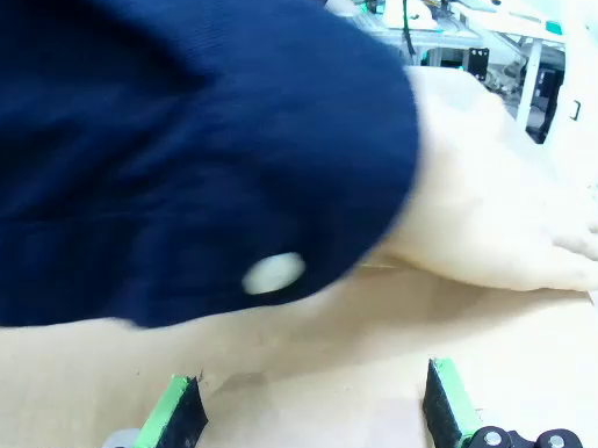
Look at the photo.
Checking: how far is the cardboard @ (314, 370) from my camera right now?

Estimated at 15.8 cm.

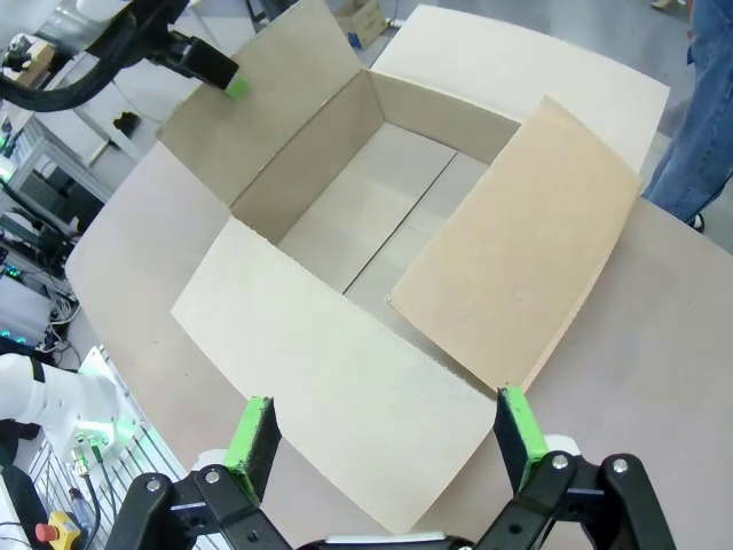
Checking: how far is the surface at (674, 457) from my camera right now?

Estimated at 27.5 cm.

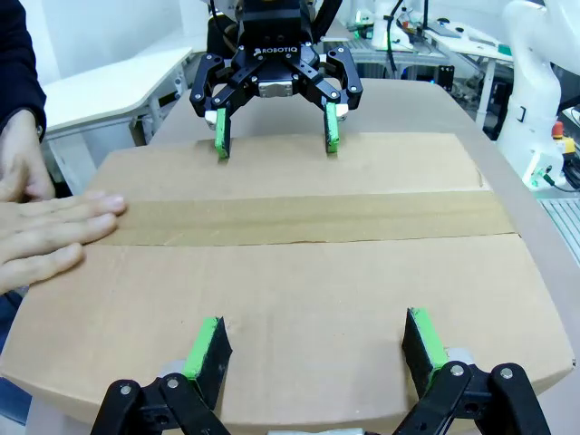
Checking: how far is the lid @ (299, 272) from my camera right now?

Estimated at 17.7 cm.

